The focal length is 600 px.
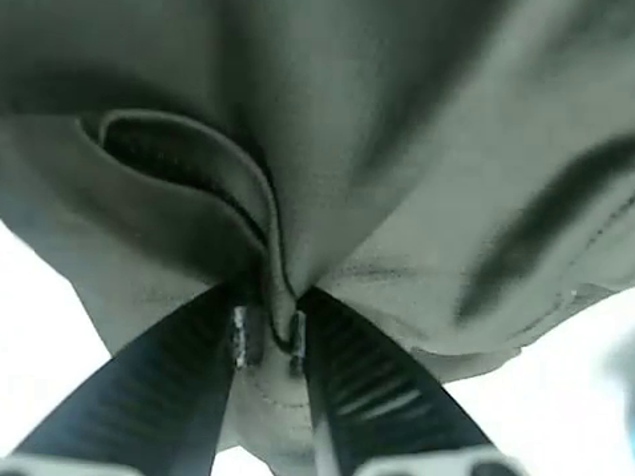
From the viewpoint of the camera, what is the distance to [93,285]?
15.0 centimetres

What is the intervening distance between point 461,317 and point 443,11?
2.91 inches

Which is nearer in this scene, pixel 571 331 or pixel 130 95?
pixel 130 95

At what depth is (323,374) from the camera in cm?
10.5

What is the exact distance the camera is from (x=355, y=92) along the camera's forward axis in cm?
13.0

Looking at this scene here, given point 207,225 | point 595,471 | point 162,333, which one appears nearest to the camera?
point 162,333

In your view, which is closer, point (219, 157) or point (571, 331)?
point (219, 157)

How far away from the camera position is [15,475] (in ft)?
0.24

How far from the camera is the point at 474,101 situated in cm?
13.2

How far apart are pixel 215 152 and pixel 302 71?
0.03 meters

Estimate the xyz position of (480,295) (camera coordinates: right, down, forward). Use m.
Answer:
(0.040, 0.014, 0.153)

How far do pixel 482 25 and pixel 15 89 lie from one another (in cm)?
10.2

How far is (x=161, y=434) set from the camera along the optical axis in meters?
0.09

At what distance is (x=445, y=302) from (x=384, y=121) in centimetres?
5.0

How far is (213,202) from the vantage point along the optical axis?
0.14m

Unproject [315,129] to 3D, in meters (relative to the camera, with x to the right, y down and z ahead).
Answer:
(0.000, -0.024, 0.132)

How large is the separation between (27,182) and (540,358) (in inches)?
5.60

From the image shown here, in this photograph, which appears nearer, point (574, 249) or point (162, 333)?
point (162, 333)

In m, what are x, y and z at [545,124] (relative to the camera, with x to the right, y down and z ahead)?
(0.051, -0.026, 0.139)

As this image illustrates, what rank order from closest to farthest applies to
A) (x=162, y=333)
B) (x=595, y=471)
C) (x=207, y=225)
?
(x=162, y=333)
(x=207, y=225)
(x=595, y=471)

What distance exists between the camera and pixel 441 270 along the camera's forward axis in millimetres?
153

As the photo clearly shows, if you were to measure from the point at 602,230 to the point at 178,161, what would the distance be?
0.328ft

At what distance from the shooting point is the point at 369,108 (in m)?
0.13
